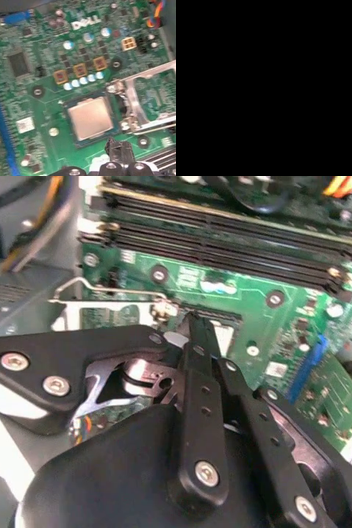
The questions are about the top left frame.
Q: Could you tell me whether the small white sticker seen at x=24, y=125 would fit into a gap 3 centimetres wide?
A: yes
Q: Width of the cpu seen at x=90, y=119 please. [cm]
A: around 4 centimetres
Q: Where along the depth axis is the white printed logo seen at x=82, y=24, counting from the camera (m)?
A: around 0.21 metres
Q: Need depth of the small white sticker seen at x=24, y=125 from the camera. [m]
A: around 0.19 metres
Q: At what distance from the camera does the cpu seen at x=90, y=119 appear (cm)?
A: around 19 centimetres
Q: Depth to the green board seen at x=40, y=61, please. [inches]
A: around 8 inches
